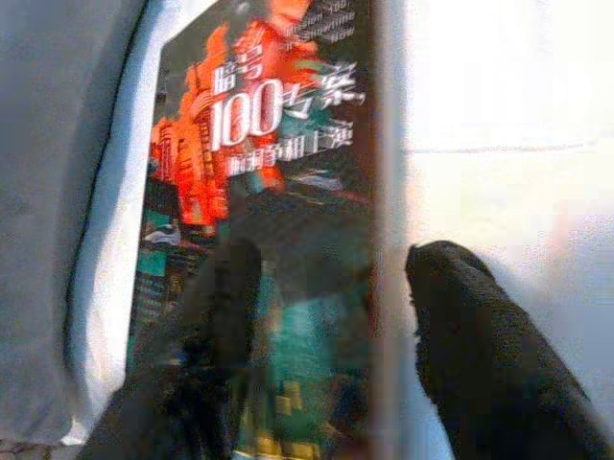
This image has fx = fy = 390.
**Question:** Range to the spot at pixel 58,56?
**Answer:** approx. 26 centimeters

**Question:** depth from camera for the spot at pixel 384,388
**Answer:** approx. 10 centimeters

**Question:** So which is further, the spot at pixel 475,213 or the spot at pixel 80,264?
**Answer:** the spot at pixel 80,264

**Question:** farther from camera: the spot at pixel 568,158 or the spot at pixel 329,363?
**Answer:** the spot at pixel 329,363

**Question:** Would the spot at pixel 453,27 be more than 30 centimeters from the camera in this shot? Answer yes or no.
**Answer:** no

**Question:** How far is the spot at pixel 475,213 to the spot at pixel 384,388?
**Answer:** approx. 5 centimeters

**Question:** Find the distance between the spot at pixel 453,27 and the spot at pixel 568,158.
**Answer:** approx. 5 centimeters

